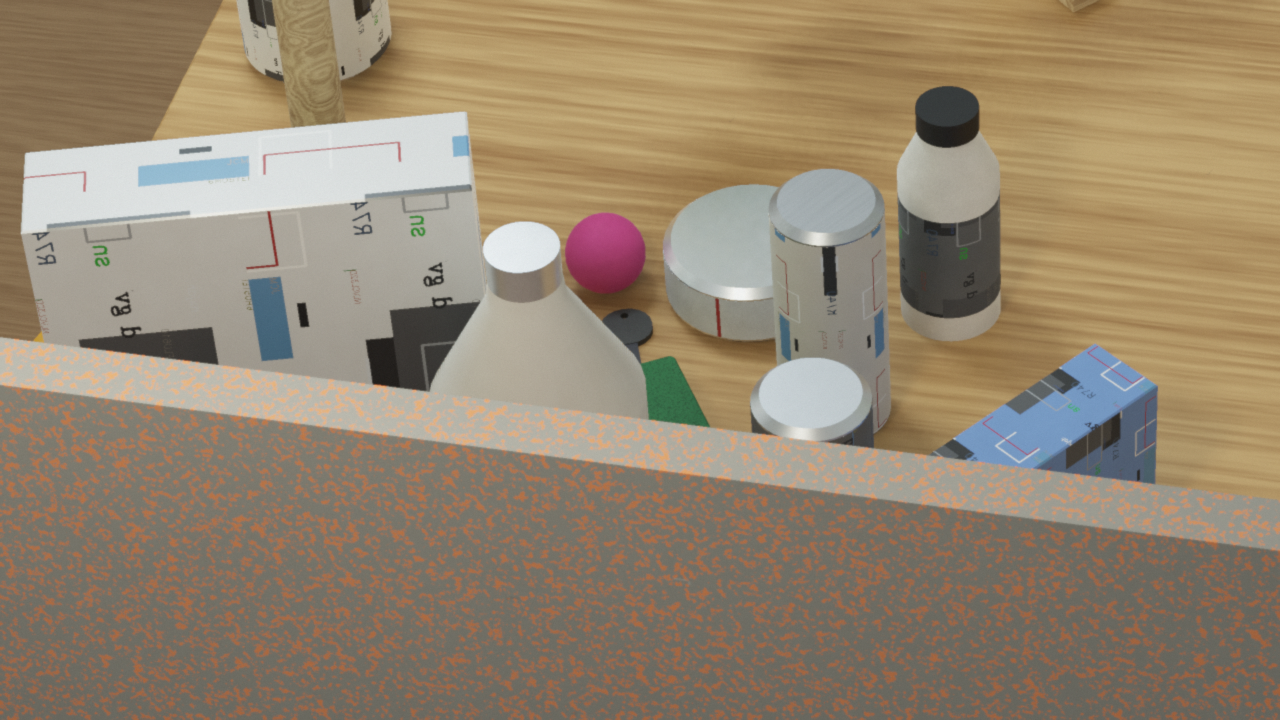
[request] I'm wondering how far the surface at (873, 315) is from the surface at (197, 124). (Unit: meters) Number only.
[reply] 0.44
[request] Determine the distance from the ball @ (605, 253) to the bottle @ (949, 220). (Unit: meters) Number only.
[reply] 0.18
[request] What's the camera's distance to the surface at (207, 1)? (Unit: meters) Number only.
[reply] 3.50
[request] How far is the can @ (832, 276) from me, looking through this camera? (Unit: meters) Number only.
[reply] 1.96
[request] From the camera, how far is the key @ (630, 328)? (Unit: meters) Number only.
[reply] 2.10
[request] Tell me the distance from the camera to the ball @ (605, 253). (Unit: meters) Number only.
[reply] 2.10
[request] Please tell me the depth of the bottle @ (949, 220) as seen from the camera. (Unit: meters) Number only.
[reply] 2.03
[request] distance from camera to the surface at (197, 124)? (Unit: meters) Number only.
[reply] 2.25
